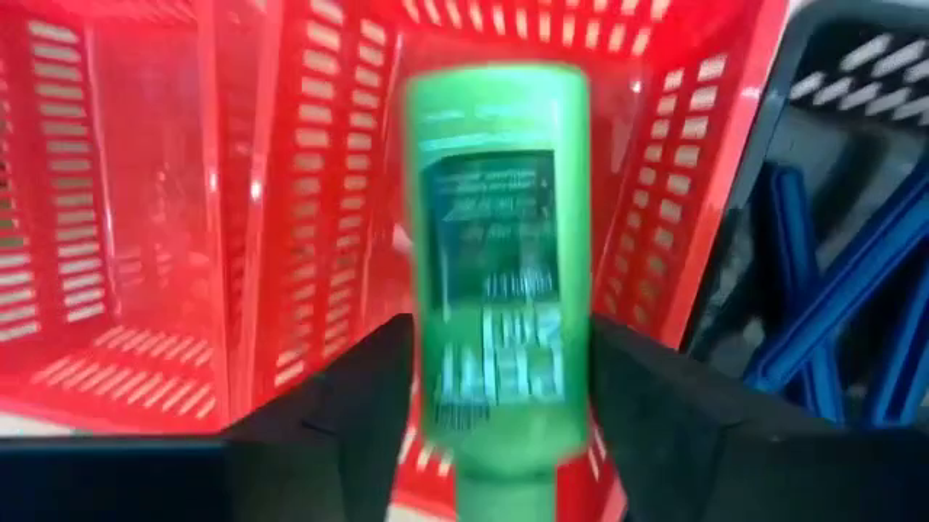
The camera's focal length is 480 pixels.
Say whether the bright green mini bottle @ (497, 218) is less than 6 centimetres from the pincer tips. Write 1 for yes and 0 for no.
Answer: 1
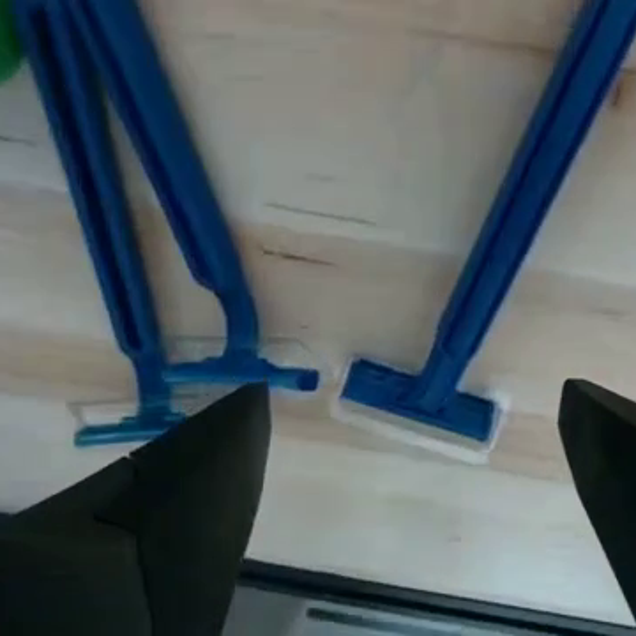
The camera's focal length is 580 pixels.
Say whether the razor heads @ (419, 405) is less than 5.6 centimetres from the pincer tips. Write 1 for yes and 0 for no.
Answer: 1
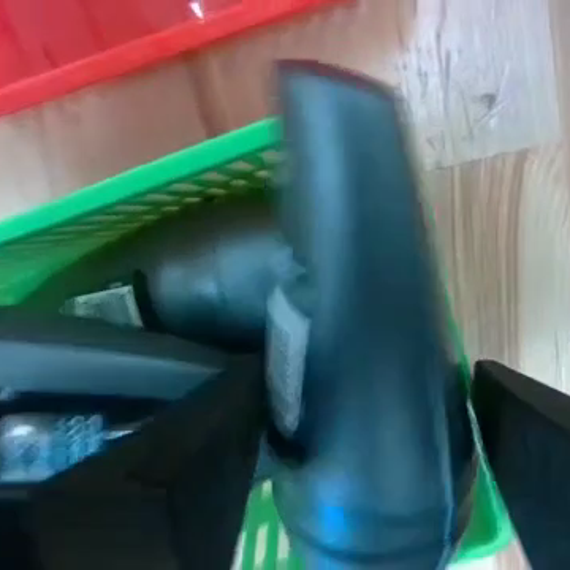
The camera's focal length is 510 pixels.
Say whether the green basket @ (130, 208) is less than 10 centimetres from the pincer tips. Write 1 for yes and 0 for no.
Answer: 1
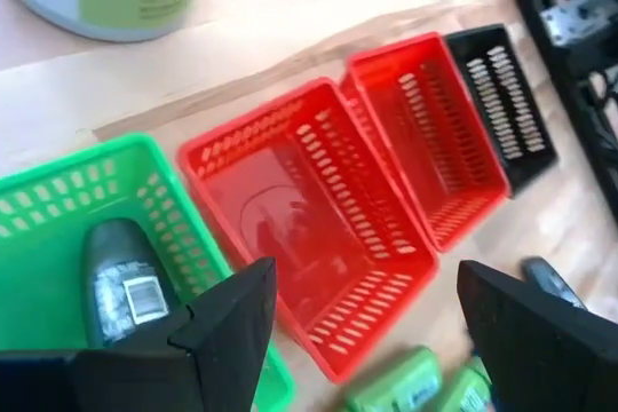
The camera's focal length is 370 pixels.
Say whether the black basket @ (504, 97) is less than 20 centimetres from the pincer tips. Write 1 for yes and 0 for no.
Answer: 0
